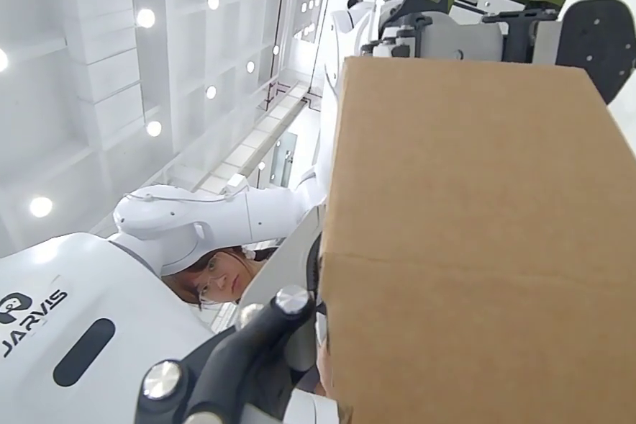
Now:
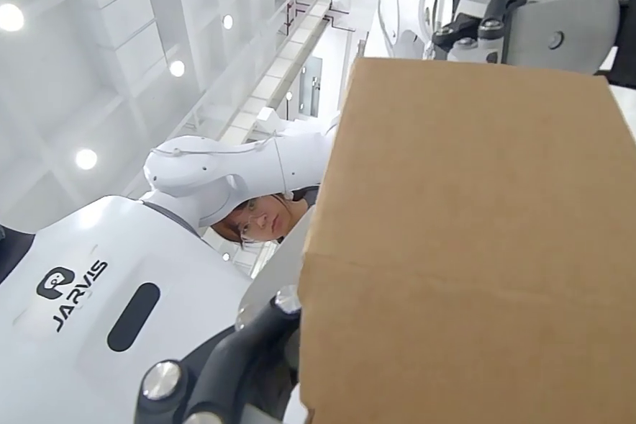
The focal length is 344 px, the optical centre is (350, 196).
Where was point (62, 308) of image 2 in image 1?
[14, 333]
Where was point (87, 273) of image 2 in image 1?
[45, 302]
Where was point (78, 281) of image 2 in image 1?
[34, 308]
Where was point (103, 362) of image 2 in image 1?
[45, 395]
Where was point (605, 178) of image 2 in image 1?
moved
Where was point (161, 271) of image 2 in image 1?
[120, 308]
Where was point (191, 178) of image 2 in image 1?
[159, 221]
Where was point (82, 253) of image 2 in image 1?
[43, 281]
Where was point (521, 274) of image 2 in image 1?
moved
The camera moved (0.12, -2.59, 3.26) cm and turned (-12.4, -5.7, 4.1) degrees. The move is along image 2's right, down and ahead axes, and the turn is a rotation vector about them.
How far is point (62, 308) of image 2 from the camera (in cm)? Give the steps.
Same point in image 1: (14, 333)
Lens distortion: too large to triangulate
Depth by eye ≈ 29.4 cm
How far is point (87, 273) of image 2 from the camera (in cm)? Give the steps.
Same point in image 1: (45, 302)
Lens distortion: too large to triangulate
Depth by eye ≈ 31.6 cm
